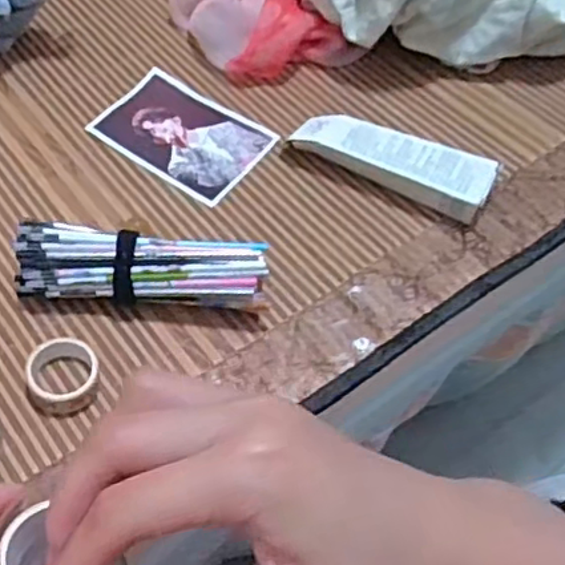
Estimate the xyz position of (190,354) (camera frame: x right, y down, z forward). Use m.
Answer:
(-0.050, 0.039, 0.407)

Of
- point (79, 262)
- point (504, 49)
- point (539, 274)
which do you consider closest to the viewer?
point (79, 262)

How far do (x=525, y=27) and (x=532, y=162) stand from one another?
9.4cm

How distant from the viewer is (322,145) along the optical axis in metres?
0.477

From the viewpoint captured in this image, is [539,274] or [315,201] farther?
[539,274]

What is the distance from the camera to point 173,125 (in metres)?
0.504

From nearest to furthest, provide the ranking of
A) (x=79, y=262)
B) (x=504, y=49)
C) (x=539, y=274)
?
(x=79, y=262) < (x=504, y=49) < (x=539, y=274)

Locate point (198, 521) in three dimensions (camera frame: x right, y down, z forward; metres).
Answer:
(-0.024, 0.067, 0.210)

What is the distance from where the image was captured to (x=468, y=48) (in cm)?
54.6

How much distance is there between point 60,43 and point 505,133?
12.49 inches

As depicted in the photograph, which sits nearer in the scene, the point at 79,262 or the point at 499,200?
the point at 79,262

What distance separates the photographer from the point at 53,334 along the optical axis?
1.322ft

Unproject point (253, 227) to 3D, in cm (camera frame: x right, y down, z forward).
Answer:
(-1.9, -3.3, 46.3)

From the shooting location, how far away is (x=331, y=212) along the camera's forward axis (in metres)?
0.476

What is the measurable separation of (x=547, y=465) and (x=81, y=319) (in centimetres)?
70.9

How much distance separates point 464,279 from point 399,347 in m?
0.060

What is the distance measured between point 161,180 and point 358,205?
12.3 centimetres

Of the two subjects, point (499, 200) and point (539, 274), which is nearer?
point (499, 200)

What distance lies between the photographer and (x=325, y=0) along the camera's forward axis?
1.758 feet

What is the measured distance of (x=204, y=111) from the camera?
51.5 centimetres

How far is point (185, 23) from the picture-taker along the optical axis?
0.562 metres

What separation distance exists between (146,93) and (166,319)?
0.598 ft

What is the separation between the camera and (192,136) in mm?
501
